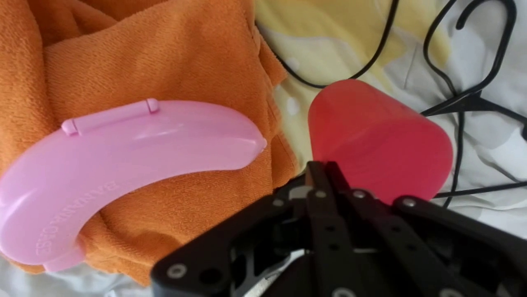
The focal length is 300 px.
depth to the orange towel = 20.6 cm
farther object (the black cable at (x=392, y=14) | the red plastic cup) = The black cable
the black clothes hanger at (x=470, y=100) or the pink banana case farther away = The black clothes hanger
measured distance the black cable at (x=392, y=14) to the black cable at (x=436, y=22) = 4.4 cm
